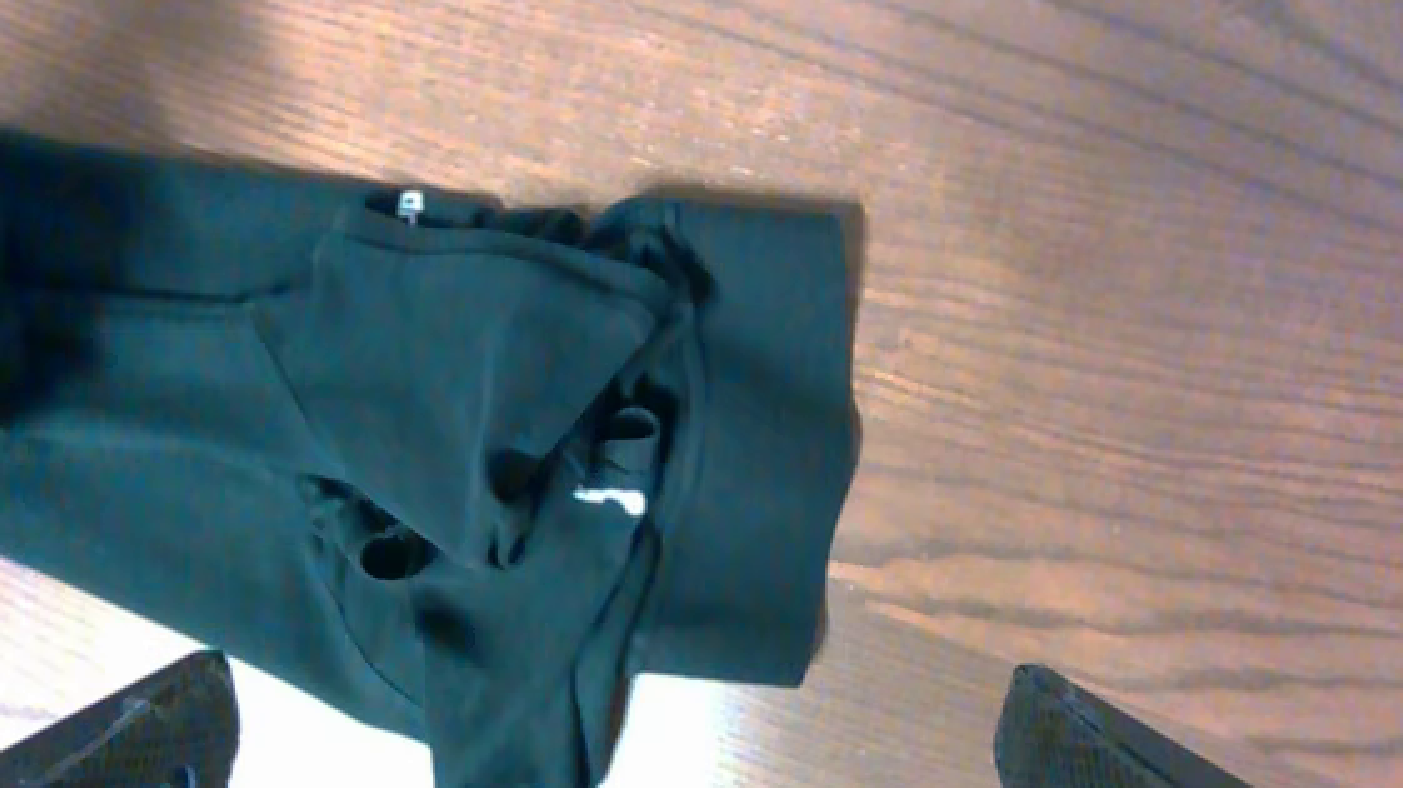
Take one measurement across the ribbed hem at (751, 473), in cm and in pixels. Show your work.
Actual span: about 17.9 cm
Opposite edges: (734, 678), (775, 212)
Span in the image = sqrt((775 - 734)^2 + (678 - 212)^2) = 468 px
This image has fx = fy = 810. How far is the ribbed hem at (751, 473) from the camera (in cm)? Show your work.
Depth = focal length * actual span / span in the image = 810 * 17.9 / 468 = 31.0 cm
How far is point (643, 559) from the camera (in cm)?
31.2
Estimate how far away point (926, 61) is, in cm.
30.9
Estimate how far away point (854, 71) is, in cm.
31.4
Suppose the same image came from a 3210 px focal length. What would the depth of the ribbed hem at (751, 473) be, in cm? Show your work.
Depth = focal length * actual span / span in the image = 3210 * 17.9 / 468 = 122.8 cm
